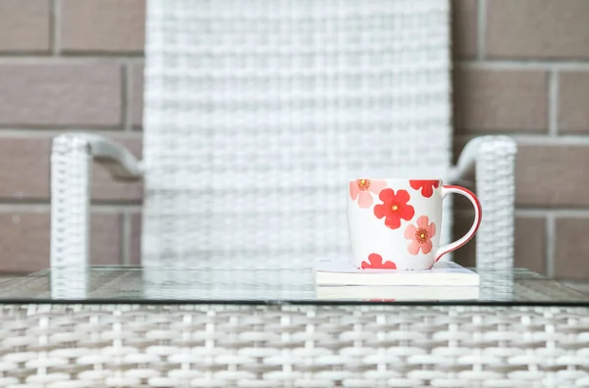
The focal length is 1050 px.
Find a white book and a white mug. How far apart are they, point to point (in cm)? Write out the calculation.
White book: at (396, 275), depth: about 92.2 cm
White mug: at (401, 222), depth: about 98.0 cm
Offset in the image plane: about 4.6 cm
Depth offset = 98.0 - 92.2 = 5.8 cm
Distance = sqrt(offset in the image plane^2 + depth offset^2) = sqrt(4.6^2 + 5.8^2) = 7.4 cm
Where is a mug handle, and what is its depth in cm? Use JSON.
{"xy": [474, 223], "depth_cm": 104.4}
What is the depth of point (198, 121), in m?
1.432
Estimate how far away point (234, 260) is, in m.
1.412
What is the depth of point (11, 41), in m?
1.496
